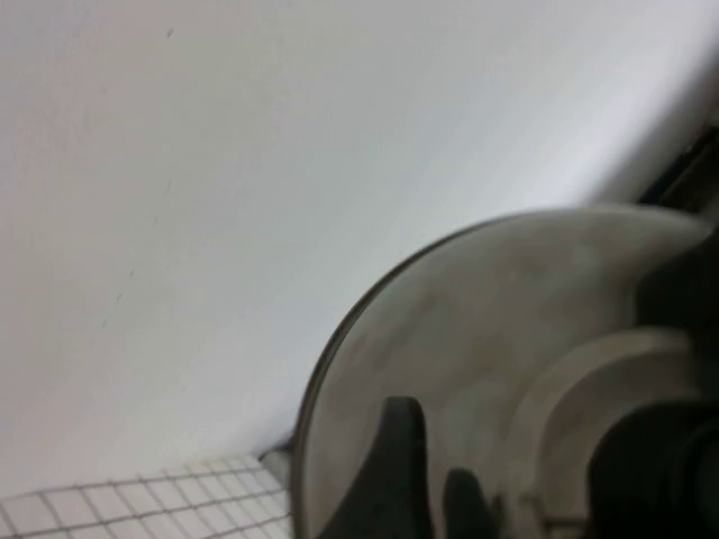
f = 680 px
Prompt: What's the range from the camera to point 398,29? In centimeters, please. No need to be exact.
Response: About 46 cm.

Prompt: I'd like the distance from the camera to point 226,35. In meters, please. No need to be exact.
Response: Maybe 0.36 m.

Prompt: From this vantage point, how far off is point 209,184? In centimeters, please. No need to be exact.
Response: That's 43 cm.

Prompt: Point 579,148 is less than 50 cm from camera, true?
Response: no

